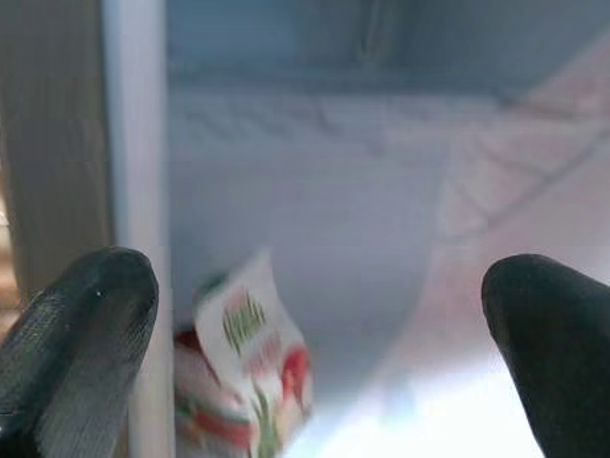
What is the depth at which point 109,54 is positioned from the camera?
118 mm

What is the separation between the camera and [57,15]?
10.9 cm

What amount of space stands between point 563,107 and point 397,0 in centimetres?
20.6

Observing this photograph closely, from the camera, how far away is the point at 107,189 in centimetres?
12.9

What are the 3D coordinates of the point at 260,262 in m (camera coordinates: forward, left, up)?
(0.313, 0.027, -0.020)

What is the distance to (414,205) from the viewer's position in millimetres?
461

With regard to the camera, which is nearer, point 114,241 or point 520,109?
point 114,241

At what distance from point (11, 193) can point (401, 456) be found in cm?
29.7

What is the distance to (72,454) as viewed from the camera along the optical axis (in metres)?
0.07

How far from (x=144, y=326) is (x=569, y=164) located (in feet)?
1.29

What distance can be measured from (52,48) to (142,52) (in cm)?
2.0

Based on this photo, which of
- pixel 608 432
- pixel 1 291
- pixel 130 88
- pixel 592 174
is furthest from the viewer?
pixel 1 291

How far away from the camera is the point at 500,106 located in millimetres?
458

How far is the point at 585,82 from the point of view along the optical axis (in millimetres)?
394

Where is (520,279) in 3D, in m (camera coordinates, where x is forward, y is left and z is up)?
(0.092, -0.036, -0.009)

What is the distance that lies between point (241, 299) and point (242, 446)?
0.08 m

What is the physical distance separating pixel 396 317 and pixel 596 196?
0.609ft

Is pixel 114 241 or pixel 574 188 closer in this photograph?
pixel 114 241

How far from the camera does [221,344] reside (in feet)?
0.95

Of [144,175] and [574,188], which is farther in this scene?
[574,188]

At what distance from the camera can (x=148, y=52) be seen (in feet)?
0.40

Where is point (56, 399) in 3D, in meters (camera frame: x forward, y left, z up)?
(0.061, 0.029, -0.020)

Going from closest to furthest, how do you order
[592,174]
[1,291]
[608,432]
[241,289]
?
1. [608,432]
2. [241,289]
3. [592,174]
4. [1,291]
